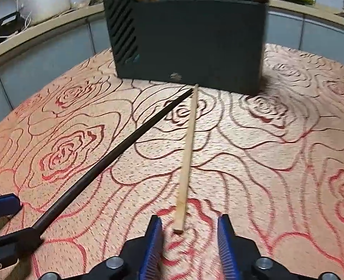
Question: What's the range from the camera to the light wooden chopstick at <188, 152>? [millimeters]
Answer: 179

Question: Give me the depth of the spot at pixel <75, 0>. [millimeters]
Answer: 987

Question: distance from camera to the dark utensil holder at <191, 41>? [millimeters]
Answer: 240

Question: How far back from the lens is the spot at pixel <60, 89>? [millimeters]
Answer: 325

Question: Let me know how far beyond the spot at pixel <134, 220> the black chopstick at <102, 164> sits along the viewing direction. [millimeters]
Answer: 42

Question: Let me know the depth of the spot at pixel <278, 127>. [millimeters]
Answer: 200

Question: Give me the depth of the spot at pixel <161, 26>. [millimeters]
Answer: 242

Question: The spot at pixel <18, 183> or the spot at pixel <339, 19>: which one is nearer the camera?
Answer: spot at pixel <18, 183>

